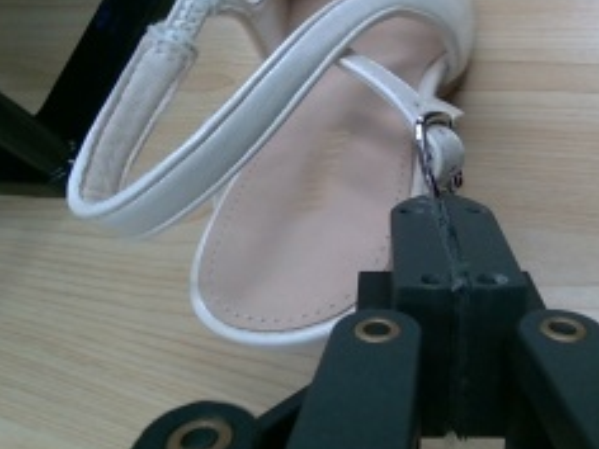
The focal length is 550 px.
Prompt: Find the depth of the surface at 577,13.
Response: approx. 19.1 centimetres

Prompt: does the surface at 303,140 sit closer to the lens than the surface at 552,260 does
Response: no

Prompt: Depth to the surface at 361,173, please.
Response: approx. 19.2 centimetres

